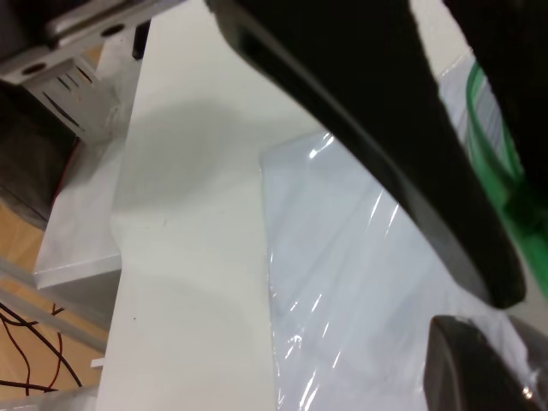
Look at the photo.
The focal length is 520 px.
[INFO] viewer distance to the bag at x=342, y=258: 32cm
